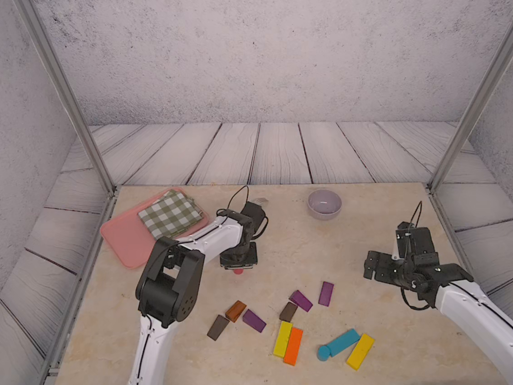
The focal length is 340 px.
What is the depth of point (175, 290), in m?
0.577
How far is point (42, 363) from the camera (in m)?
0.886
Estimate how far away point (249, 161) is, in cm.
119.5
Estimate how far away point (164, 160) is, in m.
1.191
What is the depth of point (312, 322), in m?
0.911
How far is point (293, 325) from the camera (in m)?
0.903
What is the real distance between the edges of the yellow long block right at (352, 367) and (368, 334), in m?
0.092
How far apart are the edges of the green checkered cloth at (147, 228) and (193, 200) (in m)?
0.179
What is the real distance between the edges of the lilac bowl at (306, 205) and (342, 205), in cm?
11.7
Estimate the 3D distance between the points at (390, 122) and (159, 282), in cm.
86.8
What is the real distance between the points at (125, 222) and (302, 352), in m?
0.690
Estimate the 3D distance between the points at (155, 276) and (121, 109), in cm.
65.9
